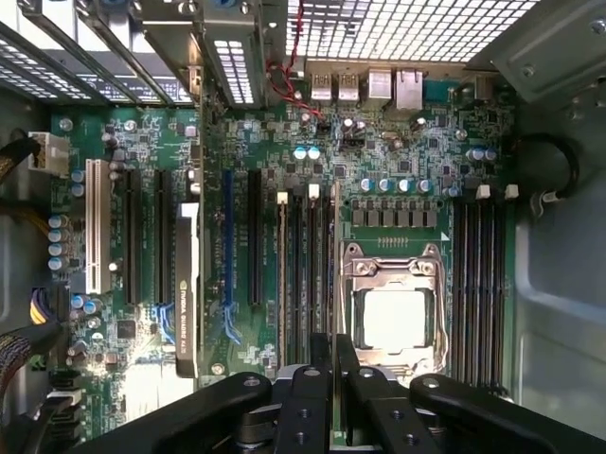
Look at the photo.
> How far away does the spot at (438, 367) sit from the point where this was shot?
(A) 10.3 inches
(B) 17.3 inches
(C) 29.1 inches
A
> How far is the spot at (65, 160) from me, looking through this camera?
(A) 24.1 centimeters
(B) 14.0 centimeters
A
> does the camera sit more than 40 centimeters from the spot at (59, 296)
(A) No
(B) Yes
A
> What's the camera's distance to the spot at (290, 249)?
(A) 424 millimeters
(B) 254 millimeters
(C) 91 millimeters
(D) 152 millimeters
B
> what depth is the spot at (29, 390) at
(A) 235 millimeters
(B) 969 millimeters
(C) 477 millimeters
A
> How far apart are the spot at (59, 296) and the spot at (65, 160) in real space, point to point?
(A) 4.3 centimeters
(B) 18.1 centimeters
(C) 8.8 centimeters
C
